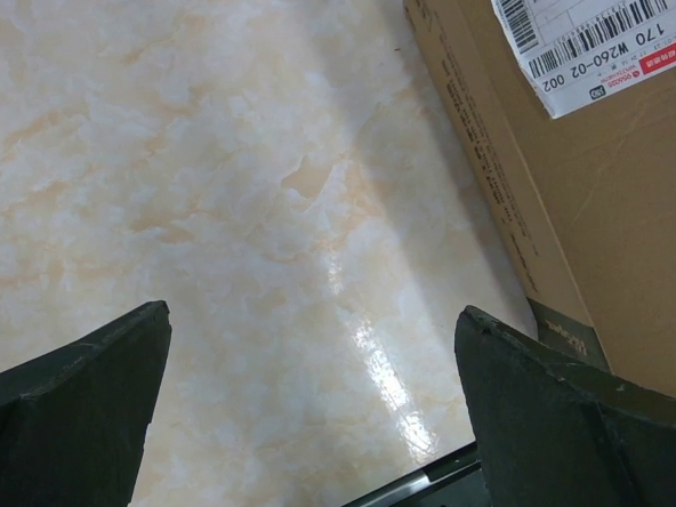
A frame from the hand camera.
(1) The white barcode label near <600, 34> within 8cm of the fingers' ends?
Solution: no
(2) Gripper needs to go left or right to reach the cardboard box near <633, 186>?
Solution: right
(3) tcp to the cardboard box near <633, 186> along the approach axis, how far
Report lengths in centimeters. Digits only.
Solution: 8.8
